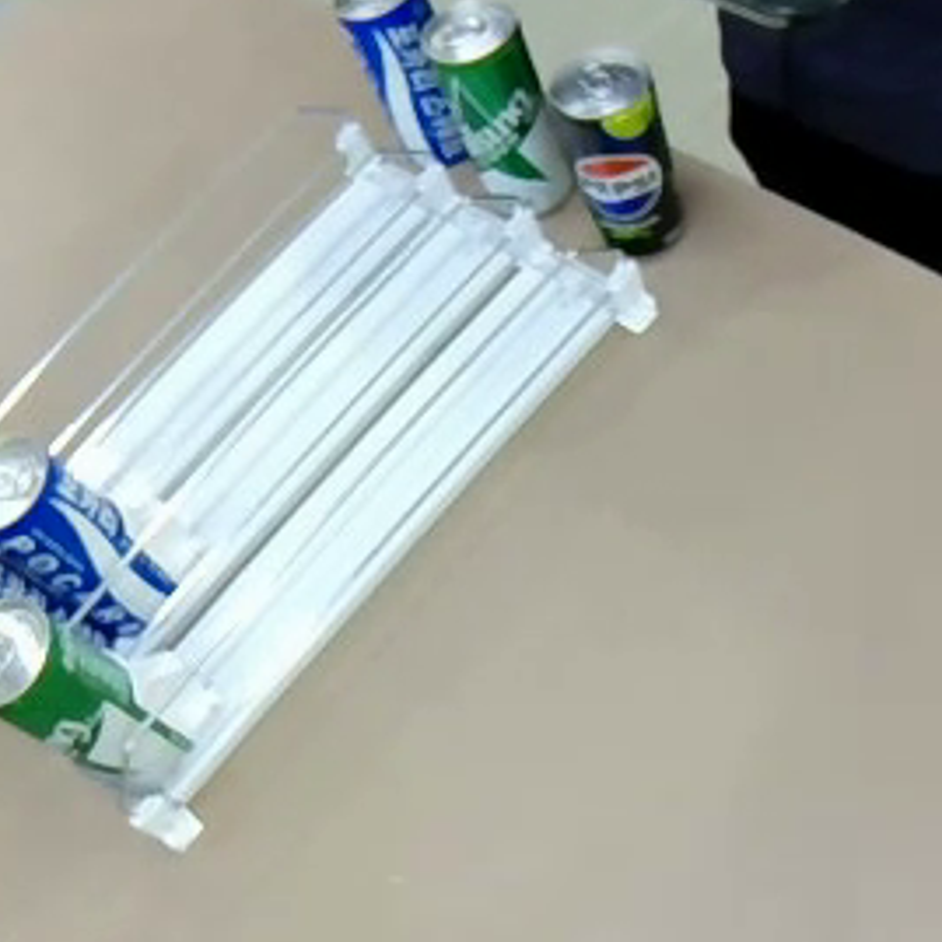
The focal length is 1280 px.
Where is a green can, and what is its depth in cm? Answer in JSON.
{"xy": [26, 670], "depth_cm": 51.7}
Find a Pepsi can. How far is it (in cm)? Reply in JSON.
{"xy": [604, 92], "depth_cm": 59.0}
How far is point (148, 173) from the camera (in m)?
0.838
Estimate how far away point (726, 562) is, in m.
0.604
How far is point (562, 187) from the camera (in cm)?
70.4
